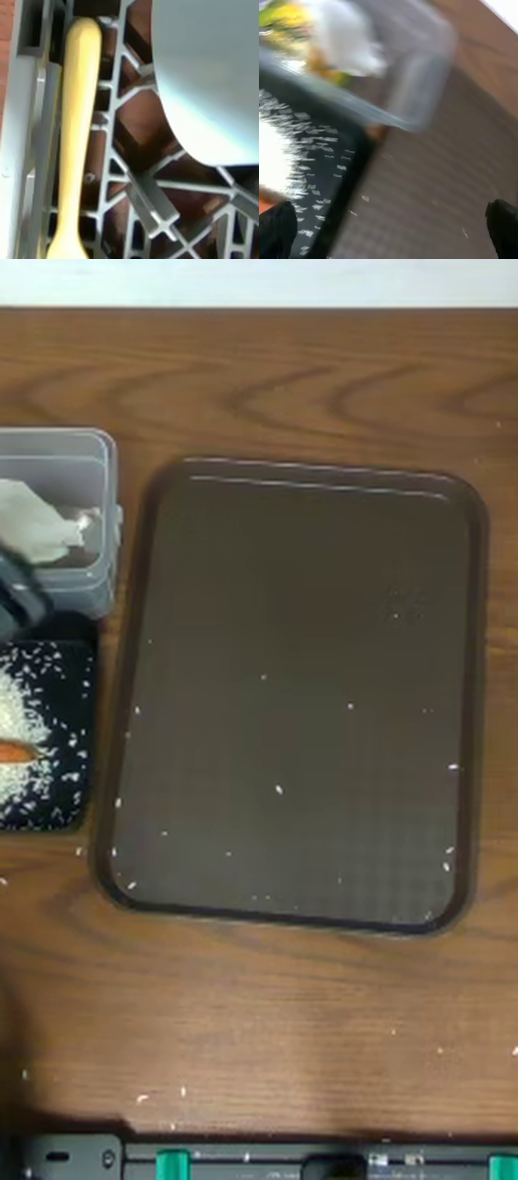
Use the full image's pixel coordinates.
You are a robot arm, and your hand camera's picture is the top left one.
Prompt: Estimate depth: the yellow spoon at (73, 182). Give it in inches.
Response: 9.5 inches or so.

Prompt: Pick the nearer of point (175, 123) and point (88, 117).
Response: Looks like point (175, 123).

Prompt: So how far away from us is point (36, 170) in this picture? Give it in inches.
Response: It's about 7.8 inches away.

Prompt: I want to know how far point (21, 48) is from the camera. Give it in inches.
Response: About 6.3 inches.

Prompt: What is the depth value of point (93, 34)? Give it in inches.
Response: I'd say 9.0 inches.

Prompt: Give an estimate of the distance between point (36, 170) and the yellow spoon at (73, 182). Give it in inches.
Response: Around 1.8 inches.

